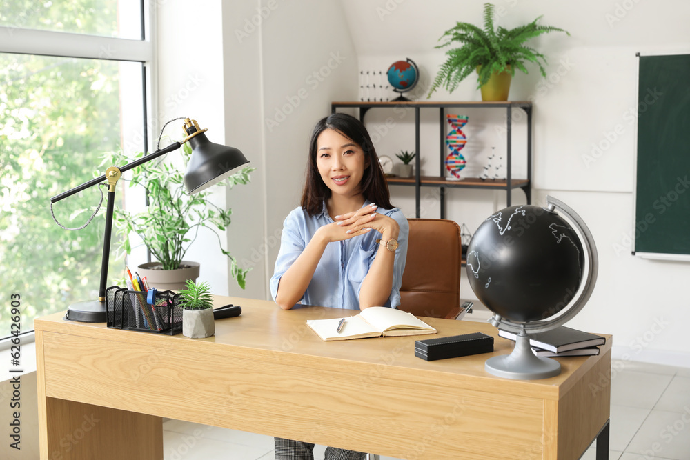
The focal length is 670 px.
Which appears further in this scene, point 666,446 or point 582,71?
point 582,71

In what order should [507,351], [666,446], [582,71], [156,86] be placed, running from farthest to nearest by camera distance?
[582,71]
[156,86]
[666,446]
[507,351]

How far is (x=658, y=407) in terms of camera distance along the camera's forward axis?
332cm

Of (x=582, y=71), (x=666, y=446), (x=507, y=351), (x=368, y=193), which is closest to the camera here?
(x=507, y=351)

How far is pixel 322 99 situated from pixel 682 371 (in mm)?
2706

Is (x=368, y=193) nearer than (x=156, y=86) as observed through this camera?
Yes

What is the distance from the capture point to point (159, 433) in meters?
2.47

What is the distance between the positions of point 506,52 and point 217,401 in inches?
116

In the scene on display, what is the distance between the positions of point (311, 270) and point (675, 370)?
275cm

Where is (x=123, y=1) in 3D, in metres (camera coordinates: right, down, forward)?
(-1.10, -1.13, 3.32)

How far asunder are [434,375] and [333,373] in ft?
0.84

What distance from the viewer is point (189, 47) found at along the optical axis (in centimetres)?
340

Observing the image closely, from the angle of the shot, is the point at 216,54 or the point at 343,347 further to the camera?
the point at 216,54

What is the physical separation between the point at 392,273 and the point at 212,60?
1.76 meters

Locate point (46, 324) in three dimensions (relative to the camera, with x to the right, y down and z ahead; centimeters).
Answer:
(-90, 28, 202)

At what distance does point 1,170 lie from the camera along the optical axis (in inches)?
109

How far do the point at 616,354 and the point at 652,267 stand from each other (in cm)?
57

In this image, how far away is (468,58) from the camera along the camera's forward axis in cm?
405

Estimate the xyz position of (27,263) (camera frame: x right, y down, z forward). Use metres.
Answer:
(-1.38, 0.14, 2.91)

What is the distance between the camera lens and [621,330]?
163 inches

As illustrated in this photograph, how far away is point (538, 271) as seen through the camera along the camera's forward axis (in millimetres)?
1373

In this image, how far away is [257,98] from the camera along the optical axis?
3635mm

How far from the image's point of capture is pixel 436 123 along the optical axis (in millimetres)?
4574
